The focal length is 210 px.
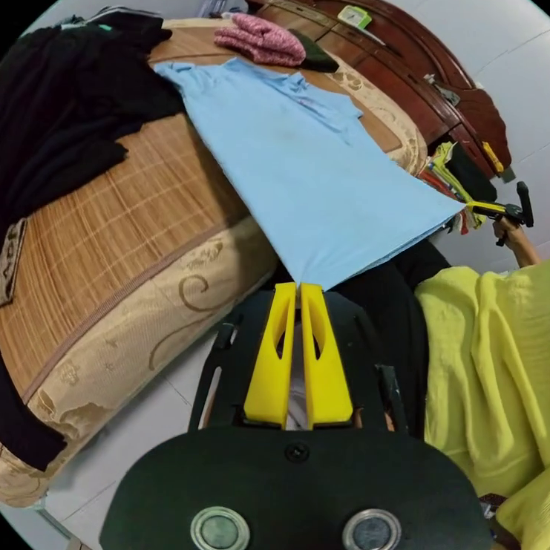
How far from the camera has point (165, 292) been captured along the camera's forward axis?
0.844 ft

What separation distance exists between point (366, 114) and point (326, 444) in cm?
109.6

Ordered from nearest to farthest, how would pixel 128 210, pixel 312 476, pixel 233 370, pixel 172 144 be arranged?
pixel 312 476 → pixel 233 370 → pixel 128 210 → pixel 172 144

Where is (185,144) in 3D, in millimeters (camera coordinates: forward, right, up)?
(340, -174, 249)

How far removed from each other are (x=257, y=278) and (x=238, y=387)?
0.323 m

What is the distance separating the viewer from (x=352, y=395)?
61 millimetres

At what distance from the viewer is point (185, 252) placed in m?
0.278

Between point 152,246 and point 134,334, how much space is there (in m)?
0.119

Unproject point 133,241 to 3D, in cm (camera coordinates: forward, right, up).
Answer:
(25.2, -19.6, 4.8)

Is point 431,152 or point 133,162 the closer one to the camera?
point 133,162

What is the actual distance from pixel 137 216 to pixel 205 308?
17.3 cm

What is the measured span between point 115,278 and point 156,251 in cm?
6.6

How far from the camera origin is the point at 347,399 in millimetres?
60

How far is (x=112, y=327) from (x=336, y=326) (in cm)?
26.8

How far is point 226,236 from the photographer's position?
12.20 inches

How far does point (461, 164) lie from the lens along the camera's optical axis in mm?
632

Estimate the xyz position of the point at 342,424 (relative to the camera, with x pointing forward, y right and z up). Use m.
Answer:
(0.054, 0.021, -0.048)

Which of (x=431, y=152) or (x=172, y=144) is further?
(x=431, y=152)

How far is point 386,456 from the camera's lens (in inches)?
1.46

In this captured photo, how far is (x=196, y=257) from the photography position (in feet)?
0.930

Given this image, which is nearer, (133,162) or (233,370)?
(233,370)

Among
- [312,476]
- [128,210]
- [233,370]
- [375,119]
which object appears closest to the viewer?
[312,476]

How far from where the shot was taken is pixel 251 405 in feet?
0.199
